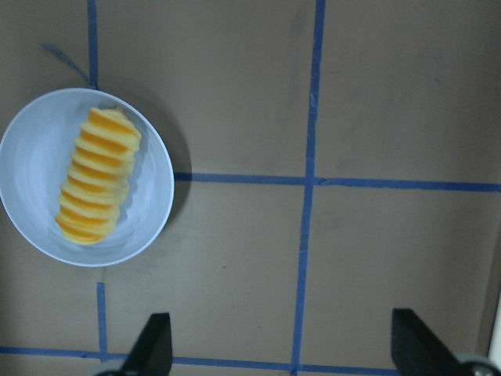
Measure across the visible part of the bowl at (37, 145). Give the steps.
Real span: about 19.8 cm
Edge pixels: (87, 89), (87, 266)
Apparent span = 266 - 89 = 177 px
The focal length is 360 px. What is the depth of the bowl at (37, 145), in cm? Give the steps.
Distance from the camera = focal length * real span / apparent span = 360 * 19.8 / 177 = 40.3 cm
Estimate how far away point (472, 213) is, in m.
0.41
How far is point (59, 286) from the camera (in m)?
0.45
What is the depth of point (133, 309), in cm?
45.3
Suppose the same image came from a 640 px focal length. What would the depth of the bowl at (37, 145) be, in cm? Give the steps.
Distance from the camera = focal length * real span / apparent span = 640 * 19.8 / 177 = 71.6 cm
